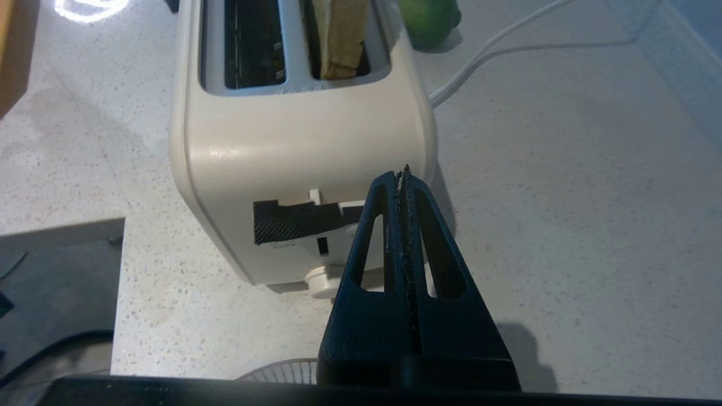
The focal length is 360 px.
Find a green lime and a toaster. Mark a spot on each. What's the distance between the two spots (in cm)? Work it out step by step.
Green lime: at (432, 16), depth ≈ 38.8 cm
Toaster: at (286, 137), depth ≈ 15.9 cm
Gap across the image ≈ 20.7 cm
Depth gap = 38.8 - 15.9 = 22.9 cm
Total distance = sqrt(gap across the image^2 + depth gap^2) = sqrt(20.7^2 + 22.9^2) = 30.9 cm
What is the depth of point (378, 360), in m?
0.071
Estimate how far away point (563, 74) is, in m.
0.428
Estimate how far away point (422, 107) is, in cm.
16.9
